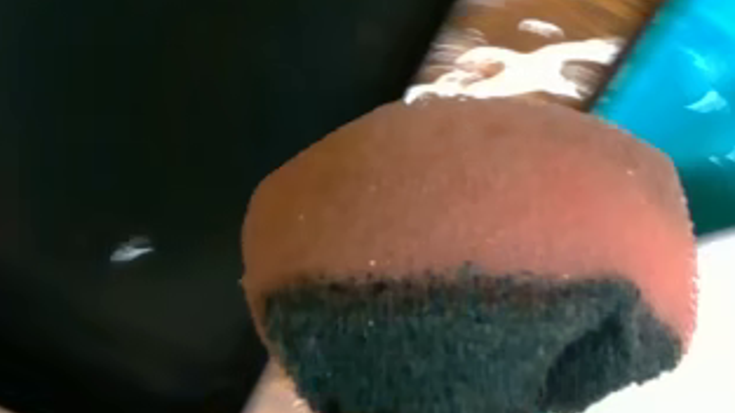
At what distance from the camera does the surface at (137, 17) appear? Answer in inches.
10.7

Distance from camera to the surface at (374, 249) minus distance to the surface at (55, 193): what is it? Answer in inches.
-8.4

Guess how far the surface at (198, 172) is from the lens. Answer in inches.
11.2

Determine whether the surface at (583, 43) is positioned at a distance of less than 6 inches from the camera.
no

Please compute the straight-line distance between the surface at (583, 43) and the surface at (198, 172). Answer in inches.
6.0

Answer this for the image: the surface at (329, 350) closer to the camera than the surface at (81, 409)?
yes

